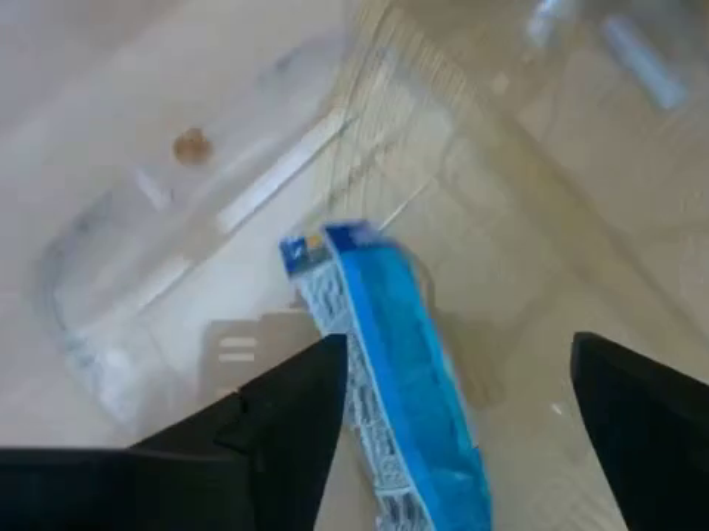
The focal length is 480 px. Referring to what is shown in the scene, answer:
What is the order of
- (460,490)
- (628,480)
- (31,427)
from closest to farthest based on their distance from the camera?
(628,480)
(460,490)
(31,427)

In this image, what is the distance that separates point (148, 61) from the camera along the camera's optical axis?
165 mm

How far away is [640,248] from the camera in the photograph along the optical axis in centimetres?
16.9

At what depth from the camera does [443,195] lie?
0.547 feet

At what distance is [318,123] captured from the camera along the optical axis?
0.546 feet

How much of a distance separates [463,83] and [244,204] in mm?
88

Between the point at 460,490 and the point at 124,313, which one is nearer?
the point at 460,490

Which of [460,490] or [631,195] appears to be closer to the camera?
[460,490]

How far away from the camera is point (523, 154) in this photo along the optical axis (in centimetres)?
16.9

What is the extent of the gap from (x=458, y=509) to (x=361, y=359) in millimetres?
52

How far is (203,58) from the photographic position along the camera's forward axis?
16.6cm

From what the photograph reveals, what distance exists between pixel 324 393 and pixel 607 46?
16.8 centimetres

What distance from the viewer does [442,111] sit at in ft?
0.551

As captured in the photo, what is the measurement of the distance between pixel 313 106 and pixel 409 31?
0.044 meters

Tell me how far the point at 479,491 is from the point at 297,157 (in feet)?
0.398

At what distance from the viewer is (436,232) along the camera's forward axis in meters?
0.166

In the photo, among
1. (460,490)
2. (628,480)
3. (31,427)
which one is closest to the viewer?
(628,480)

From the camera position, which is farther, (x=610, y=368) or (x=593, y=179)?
(x=593, y=179)

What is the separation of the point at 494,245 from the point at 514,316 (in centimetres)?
2.6

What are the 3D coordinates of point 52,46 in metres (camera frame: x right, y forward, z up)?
(-0.097, 0.165, 0.071)

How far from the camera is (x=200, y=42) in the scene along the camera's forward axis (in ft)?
0.546

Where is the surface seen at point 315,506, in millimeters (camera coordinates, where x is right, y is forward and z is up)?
(-7, 87, -44)

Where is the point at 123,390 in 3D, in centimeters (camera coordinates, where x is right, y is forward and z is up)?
(-7.4, 16.1, -4.0)
